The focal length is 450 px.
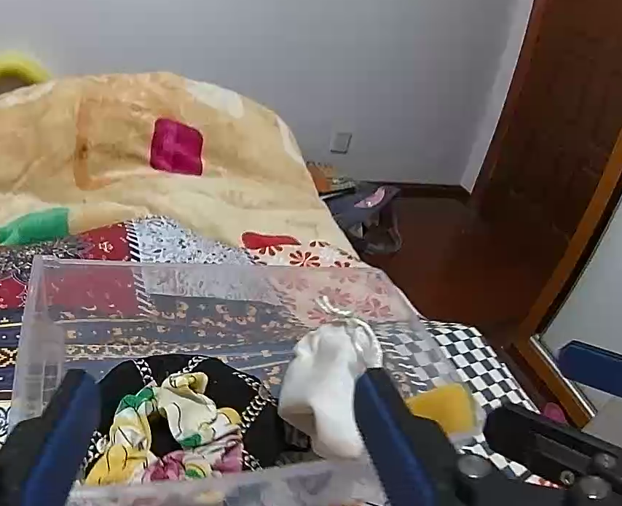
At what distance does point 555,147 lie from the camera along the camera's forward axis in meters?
1.789

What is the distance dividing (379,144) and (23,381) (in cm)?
192.4

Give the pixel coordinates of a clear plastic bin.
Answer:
(52, 300)

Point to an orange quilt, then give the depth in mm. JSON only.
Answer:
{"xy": [118, 169], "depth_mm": 589}

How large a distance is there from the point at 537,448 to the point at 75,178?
61.5cm

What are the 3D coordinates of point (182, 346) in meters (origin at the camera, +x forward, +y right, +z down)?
(0.324, -0.096, 0.071)

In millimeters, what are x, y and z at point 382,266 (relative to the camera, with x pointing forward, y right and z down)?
(1614, 261, 47)

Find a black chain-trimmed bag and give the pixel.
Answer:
(229, 386)

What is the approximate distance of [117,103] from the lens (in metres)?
0.611

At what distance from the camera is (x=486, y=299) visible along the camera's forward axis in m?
1.653

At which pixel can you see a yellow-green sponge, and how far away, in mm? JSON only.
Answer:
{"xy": [446, 402], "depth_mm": 239}

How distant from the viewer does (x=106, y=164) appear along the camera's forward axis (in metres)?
0.582

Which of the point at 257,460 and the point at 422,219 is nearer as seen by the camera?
the point at 257,460

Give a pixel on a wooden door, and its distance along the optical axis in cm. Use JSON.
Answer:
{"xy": [584, 82], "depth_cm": 158.7}

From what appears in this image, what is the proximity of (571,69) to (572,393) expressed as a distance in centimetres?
135.7

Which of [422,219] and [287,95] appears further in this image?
[422,219]

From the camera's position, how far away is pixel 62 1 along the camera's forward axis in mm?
1045

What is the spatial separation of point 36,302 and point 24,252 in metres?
0.199

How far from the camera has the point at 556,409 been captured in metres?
1.124

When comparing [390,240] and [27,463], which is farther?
[390,240]

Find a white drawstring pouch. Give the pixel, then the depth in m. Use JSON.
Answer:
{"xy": [325, 388], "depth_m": 0.209}

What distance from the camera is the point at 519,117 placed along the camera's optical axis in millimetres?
1959

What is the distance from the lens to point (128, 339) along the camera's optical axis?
31.0 cm
